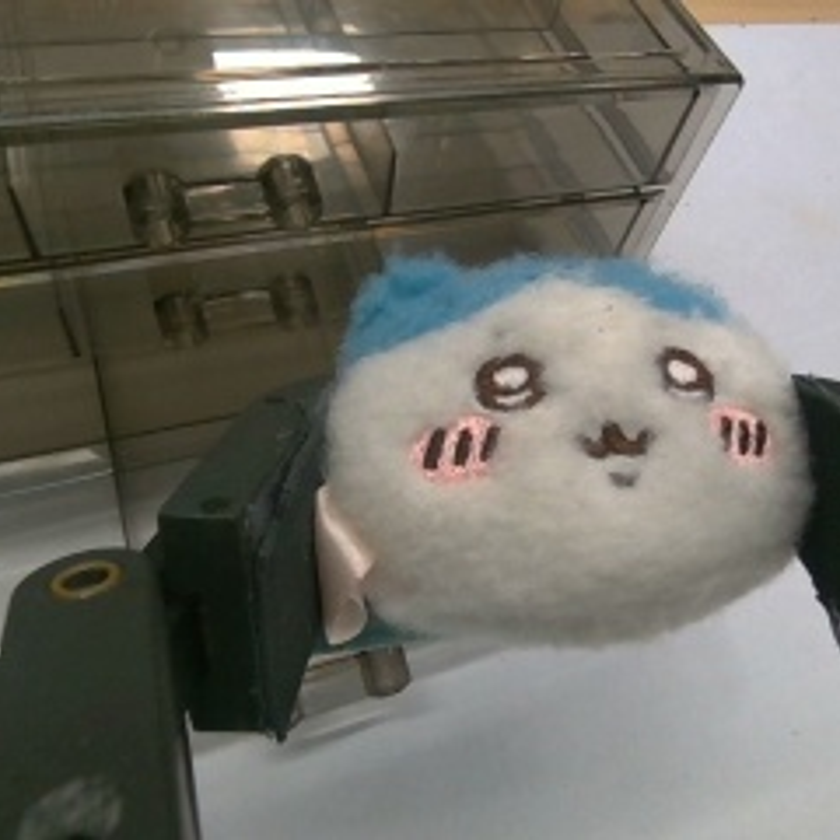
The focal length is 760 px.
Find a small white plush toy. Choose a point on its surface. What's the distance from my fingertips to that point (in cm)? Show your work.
Where the fingertips would meet: pixel (554, 433), depth ≈ 11.2 cm
Small white plush toy: pixel (565, 495), depth ≈ 7.2 cm
Forward = object depth − fingertip depth = 7.2 − 11.2 = -4.0 cm
Right of the fingertips ≈ -0.2 cm
Down from the fingertips ≈ 0.5 cm
Distance = √(forward² + right² + down²) = √((-4.0)² + (-0.2)² + 0.5²) = 4.0 cm
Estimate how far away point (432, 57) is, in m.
0.155
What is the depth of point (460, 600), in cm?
7.3
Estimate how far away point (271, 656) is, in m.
0.070
